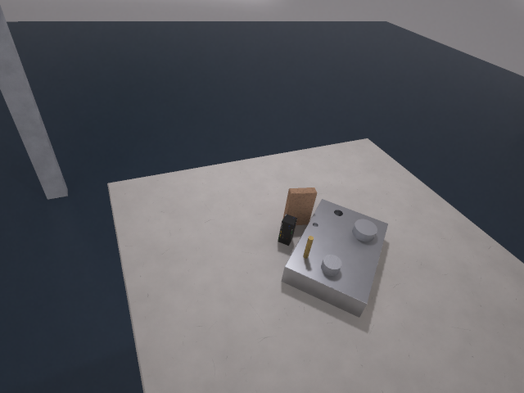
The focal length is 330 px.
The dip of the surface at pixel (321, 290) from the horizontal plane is 90 degrees.
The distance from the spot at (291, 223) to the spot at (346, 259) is 4.0 inches.
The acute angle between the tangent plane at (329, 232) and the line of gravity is 90 degrees.
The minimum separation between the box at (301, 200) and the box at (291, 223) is 0.8 inches.
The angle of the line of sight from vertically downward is 50 degrees.
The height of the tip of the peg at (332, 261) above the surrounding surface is 0.6 inches.
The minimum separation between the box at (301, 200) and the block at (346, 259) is 0.2 inches.
